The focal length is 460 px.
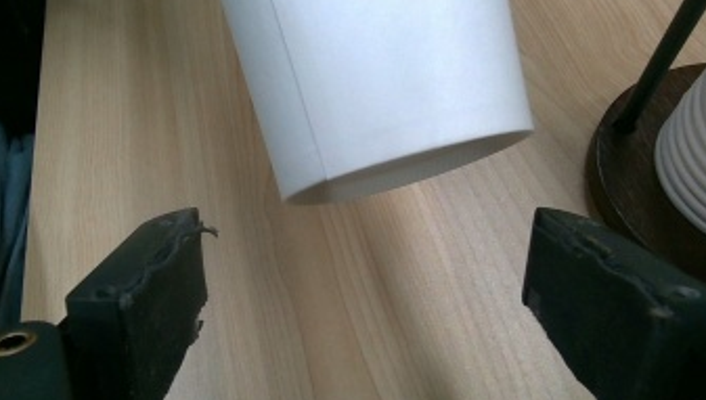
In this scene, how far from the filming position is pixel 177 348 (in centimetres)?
7.7

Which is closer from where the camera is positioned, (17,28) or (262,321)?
(262,321)

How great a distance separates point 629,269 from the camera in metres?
0.07

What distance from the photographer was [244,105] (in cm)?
23.3

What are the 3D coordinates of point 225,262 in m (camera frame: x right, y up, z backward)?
(-0.054, -0.027, -0.190)

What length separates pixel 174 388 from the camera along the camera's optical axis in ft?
0.55

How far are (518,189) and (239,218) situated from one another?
120 millimetres

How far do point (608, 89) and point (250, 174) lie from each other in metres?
0.17

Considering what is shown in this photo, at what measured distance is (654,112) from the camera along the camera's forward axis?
191mm

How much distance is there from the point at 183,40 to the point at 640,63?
23.9 centimetres

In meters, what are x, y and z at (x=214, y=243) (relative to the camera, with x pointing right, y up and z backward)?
(-0.060, -0.019, -0.195)

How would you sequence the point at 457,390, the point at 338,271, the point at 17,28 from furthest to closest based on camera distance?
the point at 17,28, the point at 338,271, the point at 457,390

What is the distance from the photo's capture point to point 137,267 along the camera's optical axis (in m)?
0.07

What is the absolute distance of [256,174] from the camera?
210mm

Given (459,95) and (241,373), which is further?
(241,373)

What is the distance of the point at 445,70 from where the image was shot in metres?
0.08

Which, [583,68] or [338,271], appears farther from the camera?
[583,68]

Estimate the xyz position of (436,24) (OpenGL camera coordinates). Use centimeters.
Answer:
(1.5, 3.1, -8.2)

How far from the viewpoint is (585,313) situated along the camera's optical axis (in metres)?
0.08

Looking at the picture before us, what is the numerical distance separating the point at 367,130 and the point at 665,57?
127 mm

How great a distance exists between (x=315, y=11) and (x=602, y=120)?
6.12 inches

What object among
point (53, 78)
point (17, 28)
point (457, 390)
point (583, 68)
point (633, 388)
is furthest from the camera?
point (17, 28)

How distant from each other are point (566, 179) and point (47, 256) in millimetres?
232
